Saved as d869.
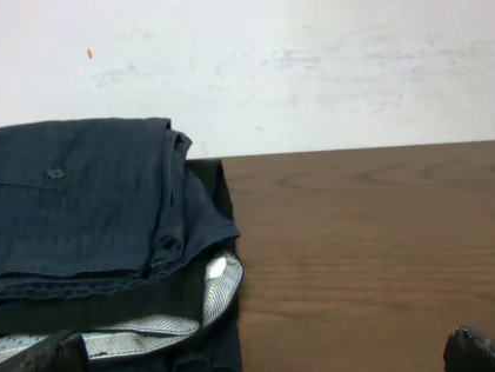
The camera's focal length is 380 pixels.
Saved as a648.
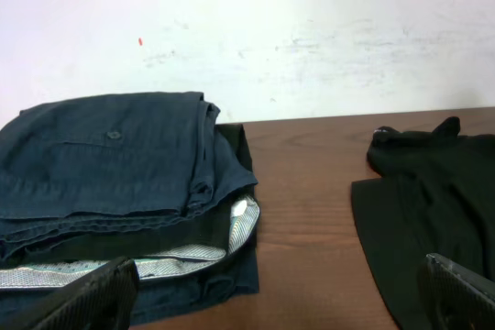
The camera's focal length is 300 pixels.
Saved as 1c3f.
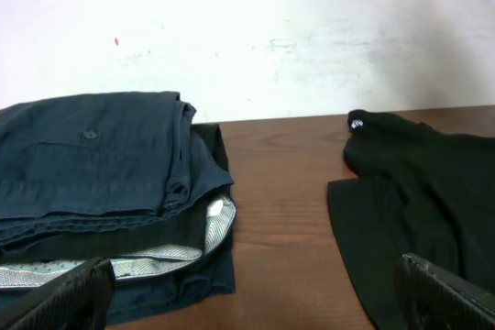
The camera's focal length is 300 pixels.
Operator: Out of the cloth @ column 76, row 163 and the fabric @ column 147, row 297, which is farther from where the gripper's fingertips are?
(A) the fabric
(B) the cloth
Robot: (B) the cloth
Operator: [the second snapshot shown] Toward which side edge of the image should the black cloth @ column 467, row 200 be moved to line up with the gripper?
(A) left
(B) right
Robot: (A) left
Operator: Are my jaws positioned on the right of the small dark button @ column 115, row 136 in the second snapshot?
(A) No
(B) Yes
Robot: (B) Yes
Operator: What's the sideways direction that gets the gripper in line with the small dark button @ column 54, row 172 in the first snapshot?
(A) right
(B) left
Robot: (B) left
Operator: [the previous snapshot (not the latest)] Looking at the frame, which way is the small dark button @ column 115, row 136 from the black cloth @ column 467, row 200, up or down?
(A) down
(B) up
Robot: (B) up
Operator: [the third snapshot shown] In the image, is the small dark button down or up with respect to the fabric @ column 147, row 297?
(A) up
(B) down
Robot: (A) up
